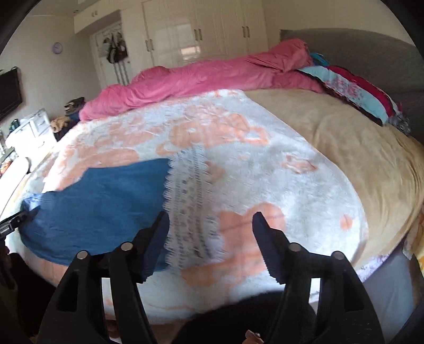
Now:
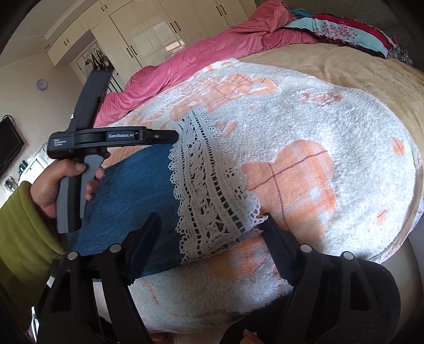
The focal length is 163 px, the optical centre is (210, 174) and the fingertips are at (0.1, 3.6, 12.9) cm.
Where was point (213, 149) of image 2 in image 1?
[203, 195]
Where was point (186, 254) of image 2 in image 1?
[170, 264]
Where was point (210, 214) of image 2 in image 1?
[190, 243]
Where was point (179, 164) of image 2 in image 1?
[173, 195]
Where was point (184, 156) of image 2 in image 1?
[179, 191]
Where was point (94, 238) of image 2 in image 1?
[87, 232]
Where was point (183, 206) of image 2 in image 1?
[172, 229]
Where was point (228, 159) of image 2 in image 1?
[211, 205]
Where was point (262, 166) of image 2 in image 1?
[233, 216]
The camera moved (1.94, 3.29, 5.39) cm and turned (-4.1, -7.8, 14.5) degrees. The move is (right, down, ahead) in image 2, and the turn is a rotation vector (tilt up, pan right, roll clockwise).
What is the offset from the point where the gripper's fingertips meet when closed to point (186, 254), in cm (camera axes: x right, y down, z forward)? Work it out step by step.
In image 1: (170, 264)
Lens distortion: significant, but it mostly cancels in the depth
Corrected for the turn = (170, 264) rotated by (4.1, 7.8, -14.5) degrees = (215, 252)
Disparity in x = 215 - 186 = 29 px
Pixels from centre = 215 - 210 = 5 px
Depth = (focal length * move right - pixels from centre * move ahead) / disparity = (163 * 1.94 - 5 * 5.39) / 29 = (316.22 - 26.95) / 29 = 289.27 / 29 = 10.0 cm
Right of the camera ≈ -1.6 cm
Down from the camera ≈ 5.4 cm
From the fingertips = (right, down, depth) - fingertips = (-1.6, 5.4, 10.0) - (0.1, 3.6, 12.9) = (-1.7, 1.8, -2.9) cm
Would the fingertips close on that exact spot? maybe
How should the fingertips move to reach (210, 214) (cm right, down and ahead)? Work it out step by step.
In image 1: (190, 243)
Lens distortion: small
Corrected for the turn = (190, 243) rotated by (4.1, 7.8, -14.5) degrees = (228, 230)
Disparity in x = 228 - 210 = 18 px
Pixels from centre = 228 - 210 = 18 px
Depth = (focal length * move right - pixels from centre * move ahead) / disparity = (163 * 1.94 - 18 * 5.39) / 18 = (316.22 - 97.02) / 18 = 219.2 / 18 = 12.2 cm
Right of the camera = (x - centre x) * depth / focal length = (210 - 210) * 12.2 / 163 = 0.0 cm
Down from the camera = (y - centre y) * depth / focal length = (214 - 174) * 12.2 / 163 = 3.0 cm
From the fingertips = (right, down, depth) - fingertips = (0.0, 3.0, 12.2) - (0.1, 3.6, 12.9) = (-0.1, -0.6, -0.7) cm
Would the fingertips close on that exact spot? yes
